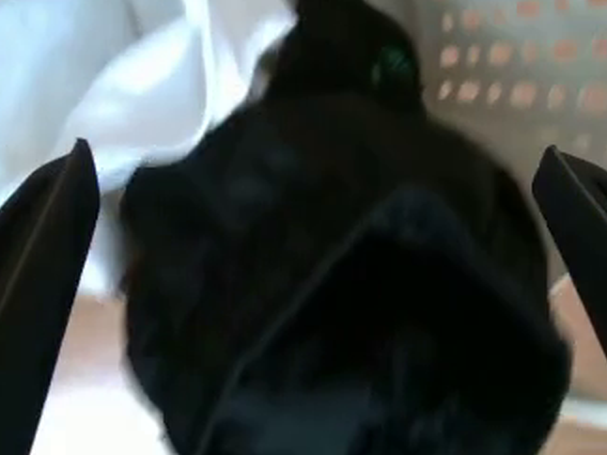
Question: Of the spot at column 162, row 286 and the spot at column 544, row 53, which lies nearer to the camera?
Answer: the spot at column 162, row 286

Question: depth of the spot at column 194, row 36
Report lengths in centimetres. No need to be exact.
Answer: ~26cm

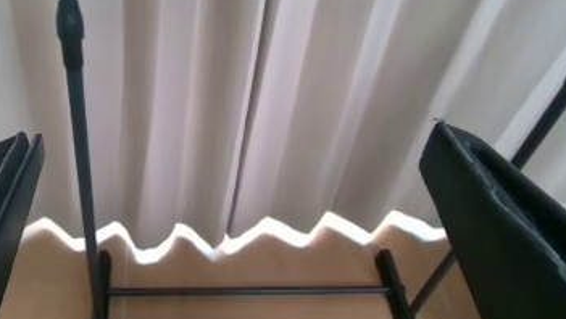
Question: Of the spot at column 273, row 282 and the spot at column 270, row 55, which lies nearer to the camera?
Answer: the spot at column 270, row 55

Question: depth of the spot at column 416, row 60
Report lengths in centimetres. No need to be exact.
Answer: ~116cm

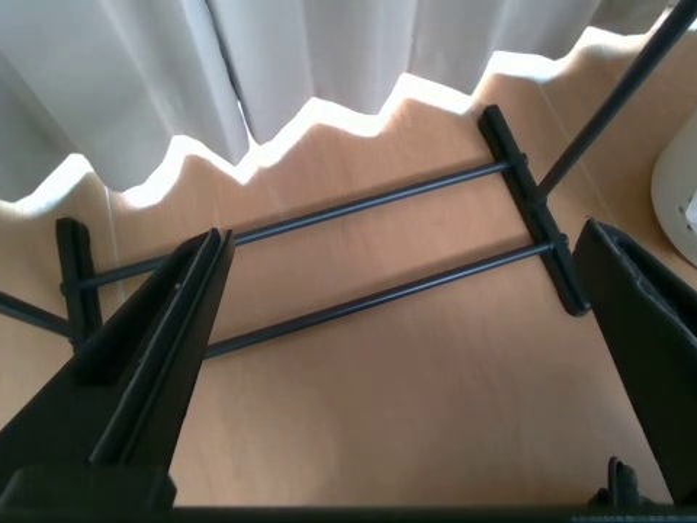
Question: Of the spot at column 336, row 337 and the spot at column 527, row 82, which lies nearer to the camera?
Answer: the spot at column 336, row 337

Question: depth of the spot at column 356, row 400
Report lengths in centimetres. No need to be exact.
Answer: ~71cm

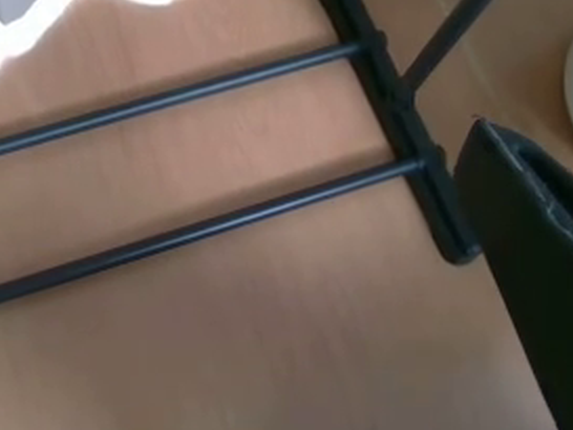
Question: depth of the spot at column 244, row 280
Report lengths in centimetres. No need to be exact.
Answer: ~77cm

